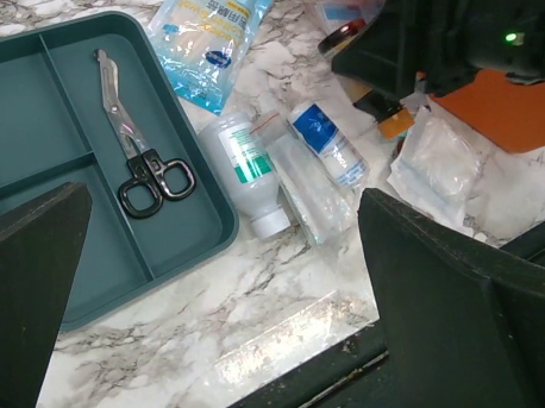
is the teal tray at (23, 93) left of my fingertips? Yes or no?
yes
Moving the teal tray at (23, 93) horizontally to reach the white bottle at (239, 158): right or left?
right
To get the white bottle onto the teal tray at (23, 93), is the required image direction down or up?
up
